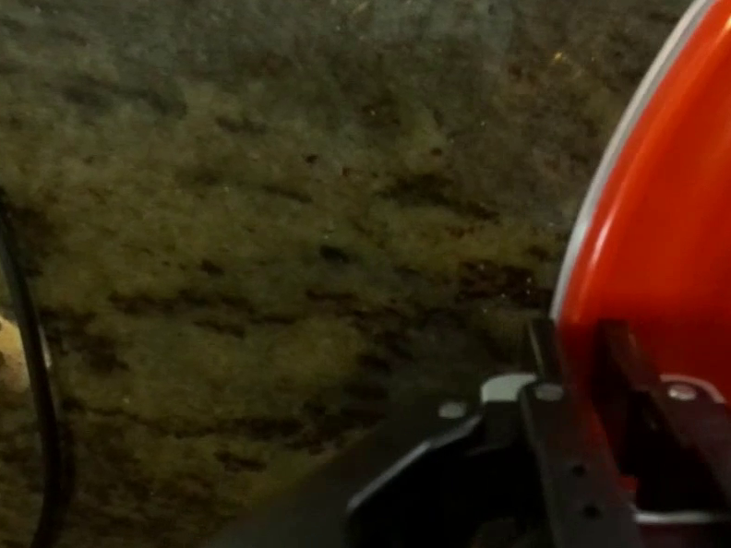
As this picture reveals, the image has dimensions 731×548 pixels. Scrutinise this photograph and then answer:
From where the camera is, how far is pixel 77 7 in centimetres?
22.1

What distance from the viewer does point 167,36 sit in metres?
0.224

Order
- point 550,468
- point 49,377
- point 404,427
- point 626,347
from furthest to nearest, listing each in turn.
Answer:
point 49,377, point 626,347, point 404,427, point 550,468

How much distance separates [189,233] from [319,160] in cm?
5.1

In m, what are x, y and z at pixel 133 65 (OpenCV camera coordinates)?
(-0.072, -0.065, 0.226)

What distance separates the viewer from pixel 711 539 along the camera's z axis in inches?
3.36

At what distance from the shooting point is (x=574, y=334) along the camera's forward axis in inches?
6.12

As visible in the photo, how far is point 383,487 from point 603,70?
0.181 metres

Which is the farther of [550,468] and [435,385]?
[435,385]

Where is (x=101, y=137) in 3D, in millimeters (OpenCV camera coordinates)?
(-84, -44, 232)

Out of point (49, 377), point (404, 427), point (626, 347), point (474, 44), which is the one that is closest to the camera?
point (404, 427)

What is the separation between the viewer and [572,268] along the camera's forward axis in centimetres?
15.5

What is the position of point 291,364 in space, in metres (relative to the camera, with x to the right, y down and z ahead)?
(-0.027, 0.034, 0.255)

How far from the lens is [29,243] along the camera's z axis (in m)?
0.241

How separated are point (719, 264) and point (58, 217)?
205 millimetres

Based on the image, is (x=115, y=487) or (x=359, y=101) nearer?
(x=359, y=101)

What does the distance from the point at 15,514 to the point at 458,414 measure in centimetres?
22.2

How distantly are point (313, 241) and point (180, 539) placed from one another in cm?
13.2

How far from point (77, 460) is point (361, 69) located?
0.176m

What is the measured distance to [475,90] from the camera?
0.749 feet

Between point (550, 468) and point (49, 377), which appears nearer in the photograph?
point (550, 468)

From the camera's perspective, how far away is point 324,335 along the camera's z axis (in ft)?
0.826

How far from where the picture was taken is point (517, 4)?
0.221 m
